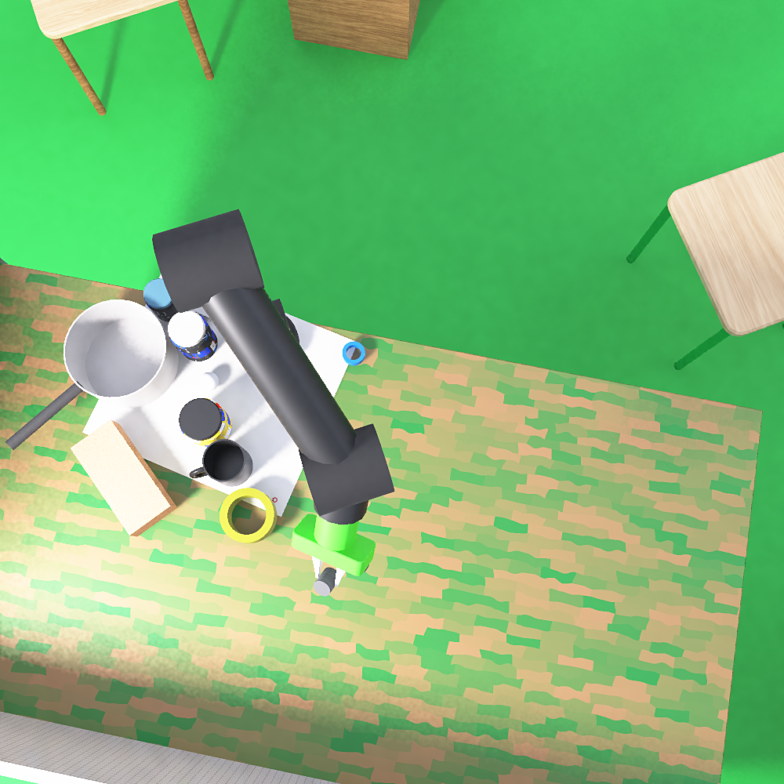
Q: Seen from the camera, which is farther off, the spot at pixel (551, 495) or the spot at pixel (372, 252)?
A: The spot at pixel (372, 252)
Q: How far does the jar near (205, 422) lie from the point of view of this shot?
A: 1.69 m
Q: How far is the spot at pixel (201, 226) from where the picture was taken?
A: 1.06 m
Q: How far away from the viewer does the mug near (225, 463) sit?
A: 1.77 m
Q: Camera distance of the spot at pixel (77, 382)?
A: 1.69 m
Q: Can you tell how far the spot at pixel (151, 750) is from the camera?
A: 1.61 m
